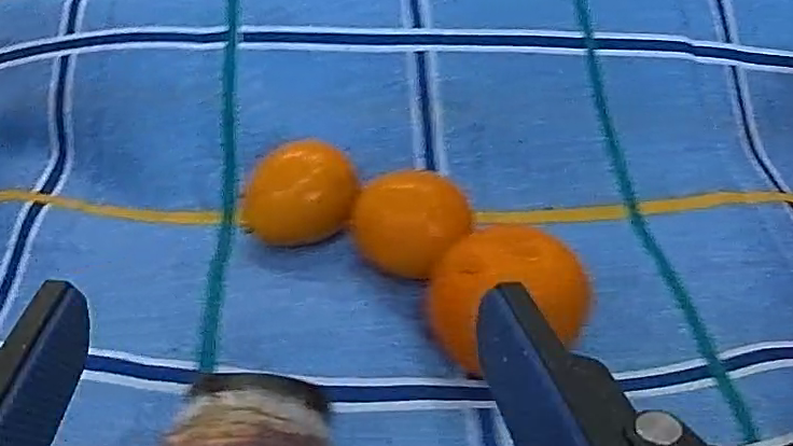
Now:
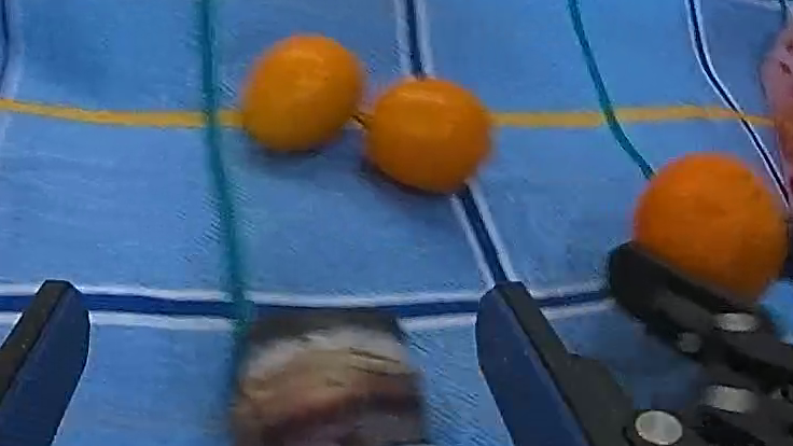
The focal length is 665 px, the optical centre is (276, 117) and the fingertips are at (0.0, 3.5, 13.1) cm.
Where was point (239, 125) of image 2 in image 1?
[245, 222]
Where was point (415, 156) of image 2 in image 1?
[393, 244]
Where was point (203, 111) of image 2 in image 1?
[221, 210]
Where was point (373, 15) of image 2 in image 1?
[389, 120]
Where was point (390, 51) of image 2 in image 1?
[405, 153]
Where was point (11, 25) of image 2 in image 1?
[65, 133]
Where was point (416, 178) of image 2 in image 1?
[395, 266]
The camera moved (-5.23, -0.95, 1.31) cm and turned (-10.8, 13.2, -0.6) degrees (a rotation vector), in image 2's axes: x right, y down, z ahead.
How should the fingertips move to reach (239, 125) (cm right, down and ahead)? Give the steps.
Match in image 1: (245, 222)
Lens distortion: small
Corrected for the turn = (245, 222) rotated by (10.8, -13.2, 0.6) degrees = (87, 96)
Shift in x = 87 - 239 = -152 px
Pixels from centre = 87 - 276 = -189 px
Depth = (focal length × move right - pixels from centre × move ahead) / shift = (665 × (-5.23) - (-189) × 1.31) / (-152) = (-3477.95 - (-247.59)) / (-152) = -3230.36 / (-152) = 21.3 cm
Right of the camera = (x - centre x) × depth / focal length = (239 - 276) × 21.3 / 665 = -1.2 cm
Down from the camera = (y - centre y) × depth / focal length = (125 - 117) × 21.3 / 665 = 0.3 cm
From the fingertips = (right, down, depth) - fingertips = (-1.2, 0.3, 21.3) - (0.0, 3.5, 13.1) = (-1.2, -3.2, 8.2) cm
Would closing now pinch that exact spot? no
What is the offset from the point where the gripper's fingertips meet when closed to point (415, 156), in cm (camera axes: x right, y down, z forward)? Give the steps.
Match in image 1: (393, 244)
Lens distortion: small
Corrected for the turn = (393, 244) rotated by (10.8, -13.2, 0.6) degrees = (237, 116)
Shift in x = 237 - 415 = -178 px
Pixels from centre = 237 - 276 = -39 px
Depth = (focal length × move right - pixels from centre × move ahead) / shift = (665 × (-5.23) - (-39) × 1.31) / (-178) = (-3477.95 - (-51.09)) / (-178) = -3426.86 / (-178) = 19.3 cm
Right of the camera = (x - centre x) × depth / focal length = (415 - 276) × 19.3 / 665 = 4.0 cm
Down from the camera = (y - centre y) × depth / focal length = (156 - 117) × 19.3 / 665 = 1.1 cm
From the fingertips = (right, down, depth) - fingertips = (4.0, 1.1, 19.3) - (0.0, 3.5, 13.1) = (4.0, -2.4, 6.2) cm
Would closing now pinch that exact spot? no
